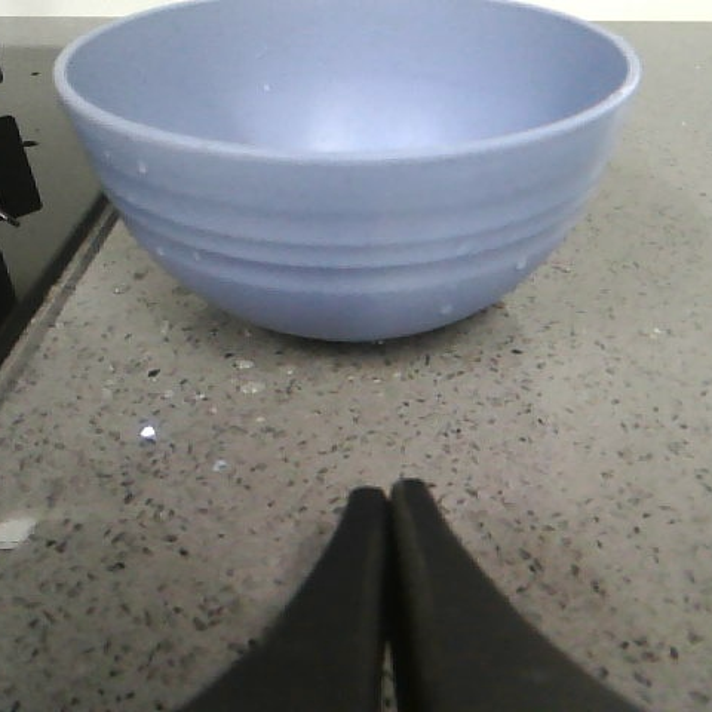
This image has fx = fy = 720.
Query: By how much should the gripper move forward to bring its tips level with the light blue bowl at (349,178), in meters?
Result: 0.043
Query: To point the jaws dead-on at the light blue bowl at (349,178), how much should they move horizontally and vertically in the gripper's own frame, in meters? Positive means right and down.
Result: (-0.008, -0.051)
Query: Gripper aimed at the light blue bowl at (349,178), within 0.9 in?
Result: no
